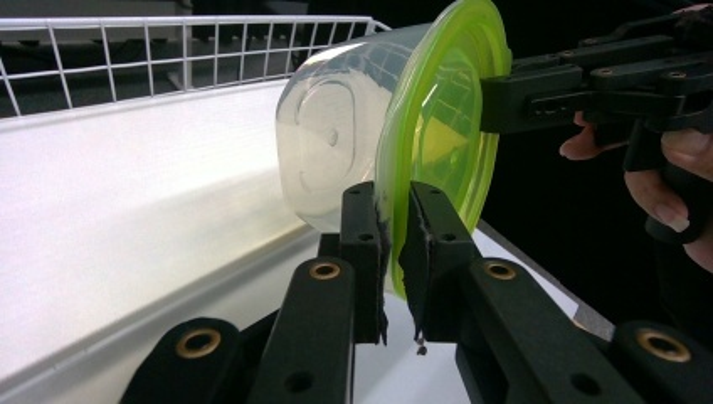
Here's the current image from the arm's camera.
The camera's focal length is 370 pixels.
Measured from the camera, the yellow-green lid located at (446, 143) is 16.2 centimetres away.
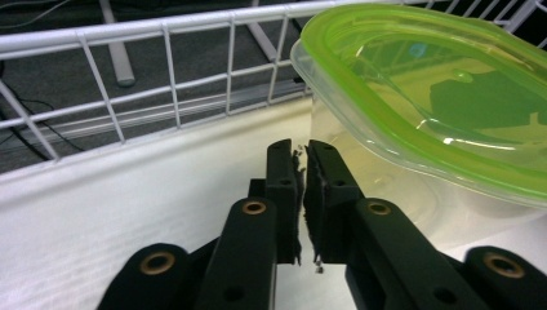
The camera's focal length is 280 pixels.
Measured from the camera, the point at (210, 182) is 12.5 centimetres away.
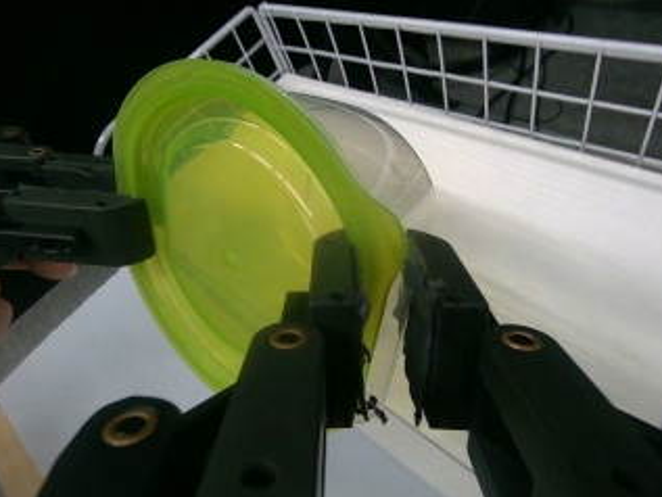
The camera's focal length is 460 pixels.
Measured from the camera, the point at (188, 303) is 16.8 centimetres away.
